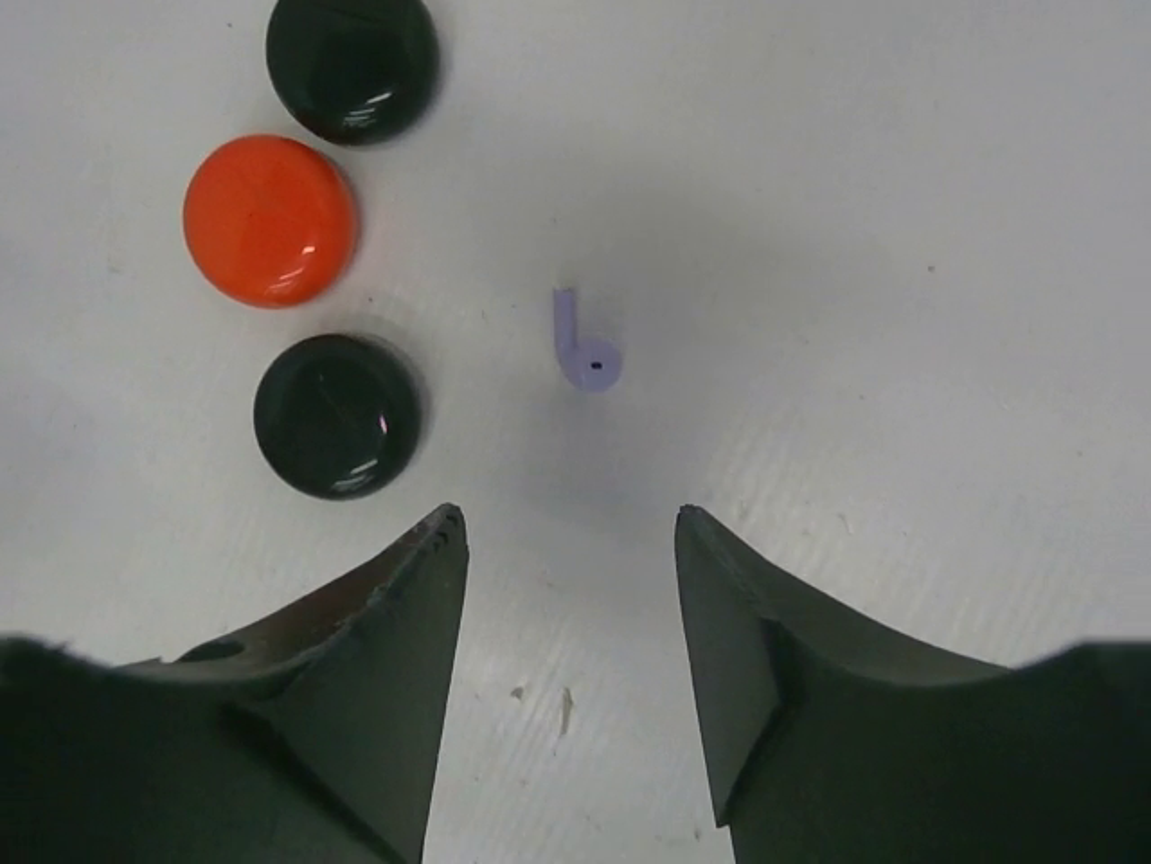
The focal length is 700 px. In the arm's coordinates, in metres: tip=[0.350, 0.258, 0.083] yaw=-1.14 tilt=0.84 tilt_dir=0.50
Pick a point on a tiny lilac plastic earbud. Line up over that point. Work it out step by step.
Tiny lilac plastic earbud: at (588, 360)
Spot straight below the gripper: (590, 484)
Gap right in the picture ≈ -0.001 m
Gap up in the picture ≈ 0.037 m
Picture right, in the arm's axes = (cos(yaw), sin(yaw)) = (cos(-1.14), sin(-1.14)) = (0.418, -0.909)
Picture up, in the arm's axes = (-sin(yaw), cos(yaw)) = (0.909, 0.418)
Move = gap right × picture right + gap up × picture up = -0.001 × (0.418, -0.909) + 0.037 × (0.909, 0.418) = (0.033, 0.016) m
Target = tip + move = (0.350, 0.258) + (0.033, 0.016) = (0.383, 0.274) m
Length of the move = √(0.033² + 0.016²) = 0.037 m
Already lined up (within 0.02 m)? 0.037 ≥ 0.02, so no
